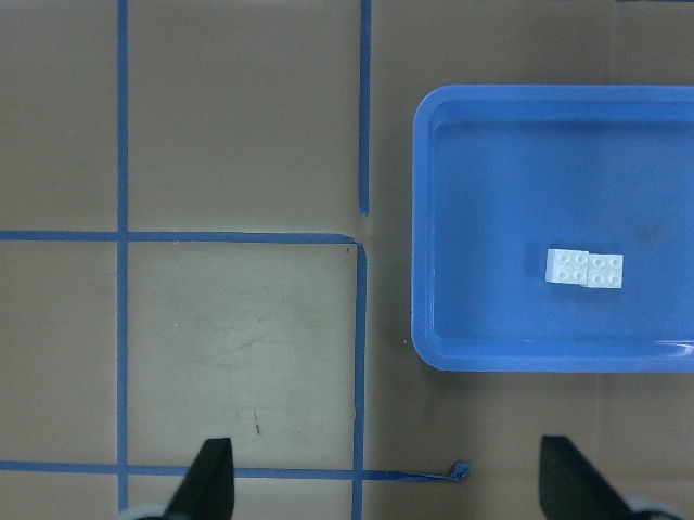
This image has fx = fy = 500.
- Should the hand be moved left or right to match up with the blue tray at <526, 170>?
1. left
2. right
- 2.
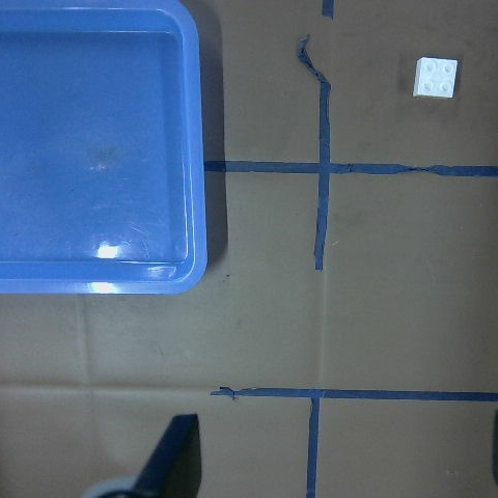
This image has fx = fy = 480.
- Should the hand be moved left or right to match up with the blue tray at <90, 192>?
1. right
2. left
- 2.
